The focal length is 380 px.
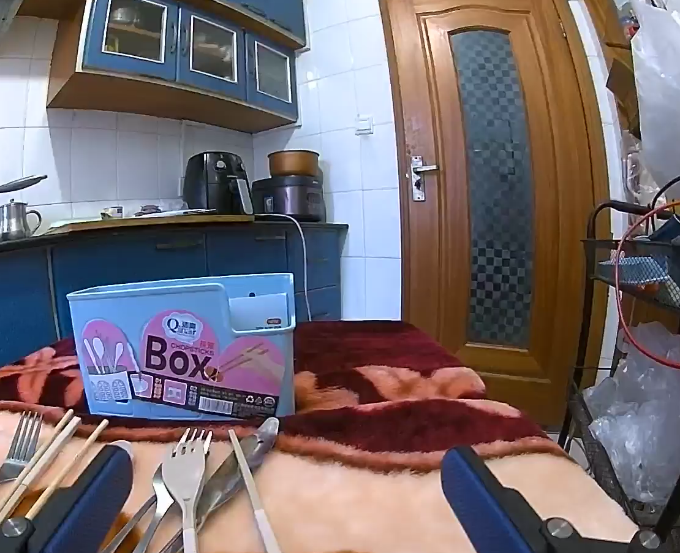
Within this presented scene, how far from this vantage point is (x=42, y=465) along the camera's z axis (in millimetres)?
168

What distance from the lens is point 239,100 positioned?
4.584ft

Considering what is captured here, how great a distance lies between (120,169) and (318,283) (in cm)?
93.6

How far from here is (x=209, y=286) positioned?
0.844 feet

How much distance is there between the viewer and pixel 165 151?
143.2 cm

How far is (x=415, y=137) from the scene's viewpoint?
1.413 m

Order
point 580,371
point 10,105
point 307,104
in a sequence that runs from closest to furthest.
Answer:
1. point 580,371
2. point 10,105
3. point 307,104

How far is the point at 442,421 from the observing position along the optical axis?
260 millimetres

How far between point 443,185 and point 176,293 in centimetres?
130.5

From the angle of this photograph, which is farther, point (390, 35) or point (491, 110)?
point (390, 35)

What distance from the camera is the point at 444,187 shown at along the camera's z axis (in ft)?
4.573

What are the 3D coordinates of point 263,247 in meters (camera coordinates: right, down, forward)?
(-0.256, -0.102, 1.259)

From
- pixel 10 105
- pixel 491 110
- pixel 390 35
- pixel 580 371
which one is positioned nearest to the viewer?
pixel 580 371

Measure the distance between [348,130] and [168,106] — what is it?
0.788 meters

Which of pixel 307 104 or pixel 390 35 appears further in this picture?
pixel 307 104

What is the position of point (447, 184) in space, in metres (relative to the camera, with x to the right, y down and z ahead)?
(0.418, -0.360, 1.387)

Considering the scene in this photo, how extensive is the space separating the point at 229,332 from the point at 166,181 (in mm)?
1425

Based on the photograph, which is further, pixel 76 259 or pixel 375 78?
pixel 375 78

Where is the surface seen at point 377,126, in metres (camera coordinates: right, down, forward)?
(0.181, -0.666, 1.574)

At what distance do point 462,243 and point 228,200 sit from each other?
0.889 metres

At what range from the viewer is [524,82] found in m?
1.218

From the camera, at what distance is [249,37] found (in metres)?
1.416

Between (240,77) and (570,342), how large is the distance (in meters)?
1.671
